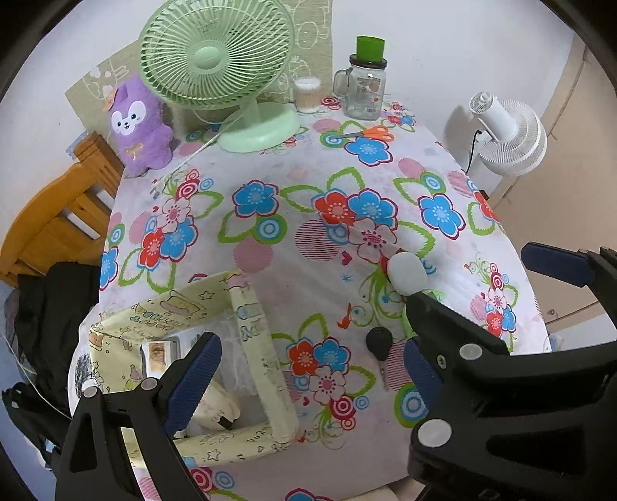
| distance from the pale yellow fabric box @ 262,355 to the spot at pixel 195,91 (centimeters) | 33.8 |
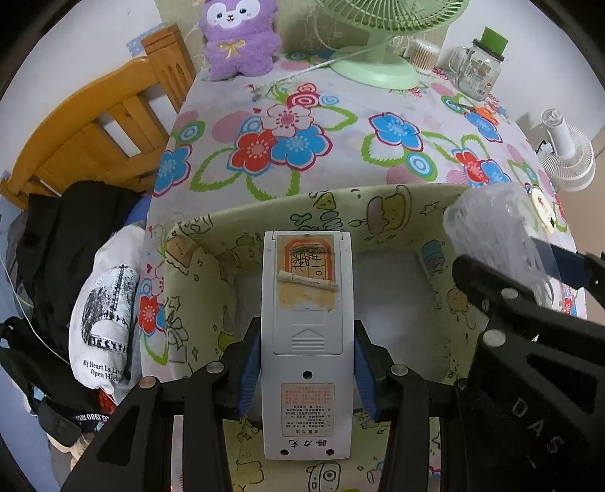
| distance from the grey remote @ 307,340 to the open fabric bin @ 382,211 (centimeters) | 8.7 |
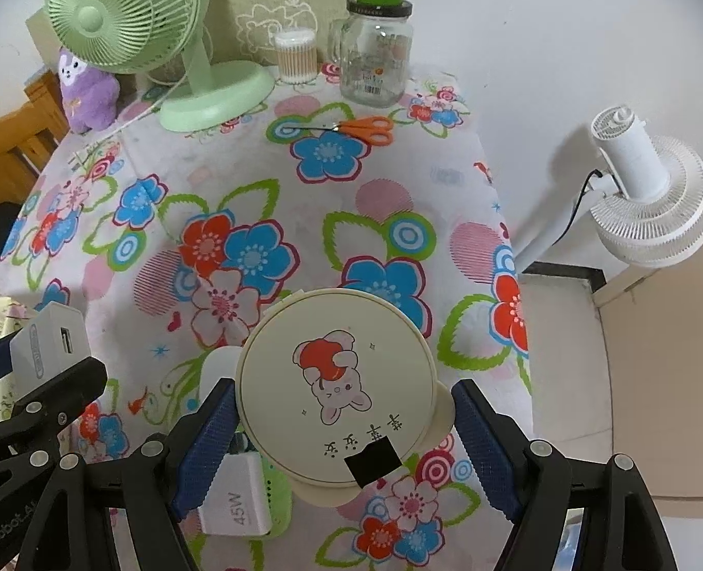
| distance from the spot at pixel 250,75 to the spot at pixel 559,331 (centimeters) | 123.1 |
